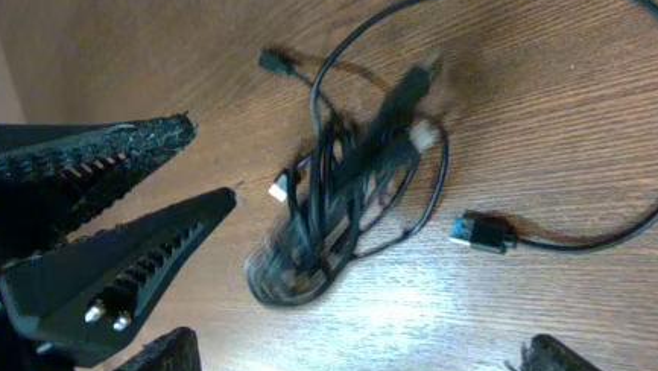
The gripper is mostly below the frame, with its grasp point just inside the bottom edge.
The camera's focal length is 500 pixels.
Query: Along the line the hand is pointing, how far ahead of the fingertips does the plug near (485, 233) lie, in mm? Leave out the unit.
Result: 137
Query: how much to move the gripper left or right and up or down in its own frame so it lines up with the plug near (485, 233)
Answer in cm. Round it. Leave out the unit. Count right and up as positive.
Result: 6, -6
